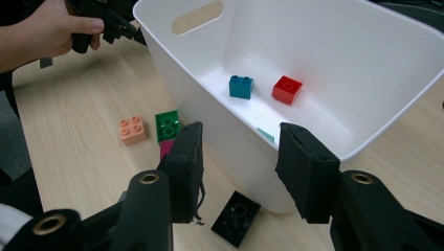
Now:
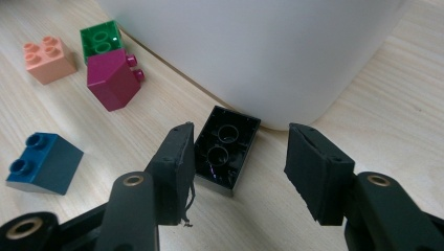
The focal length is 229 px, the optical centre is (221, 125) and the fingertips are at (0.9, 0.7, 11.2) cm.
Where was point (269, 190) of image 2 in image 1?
out of view
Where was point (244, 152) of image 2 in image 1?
[250, 220]
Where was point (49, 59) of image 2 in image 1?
[134, 133]
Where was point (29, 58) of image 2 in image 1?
[124, 132]
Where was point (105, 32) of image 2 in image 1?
[170, 119]
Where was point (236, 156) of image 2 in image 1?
[245, 224]
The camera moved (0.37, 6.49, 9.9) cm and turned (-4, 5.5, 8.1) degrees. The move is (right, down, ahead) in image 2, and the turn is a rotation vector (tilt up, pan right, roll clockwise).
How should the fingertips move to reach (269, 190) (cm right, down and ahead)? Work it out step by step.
Same point in image 1: out of view, so can't triangulate
Depth ≈ 14.4 cm
Right of the camera = (x - centre x) · depth / focal length = (269 - 221) · 14.4 / 229 = 3.0 cm
Down from the camera = (y - centre y) · depth / focal length = (190 - 125) · 14.4 / 229 = 4.1 cm
Offset = (right, down, depth) - fingertips = (3.0, 4.1, 14.4) - (0.9, 0.7, 11.2) = (2.1, 3.4, 3.2) cm
Between the fingers? no
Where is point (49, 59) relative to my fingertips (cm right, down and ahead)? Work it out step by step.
Same point in image 1: (134, 133)
Lens distortion: small
With the camera's turn undone = (134, 133) rotated by (4, -5.5, -8.1) degrees = (109, 131)
Parallax in y = 131 - 59 = 72 px
Pixels from centre = 131 - 125 = 6 px
Depth = (focal length · move down - pixels from centre · move ahead) / parallax = (229 · 6.49 - 6 · 9.9) / 72 = (1486.21 - 59.4) / 72 = 1426.81 / 72 = 19.8 cm
Right of the camera ≈ -15.1 cm
Down from the camera ≈ -5.8 cm
Offset = (right, down, depth) - fingertips = (-15.1, -5.8, 19.8) - (0.9, 0.7, 11.2) = (-16.0, -6.5, 8.6) cm
Between the fingers? no
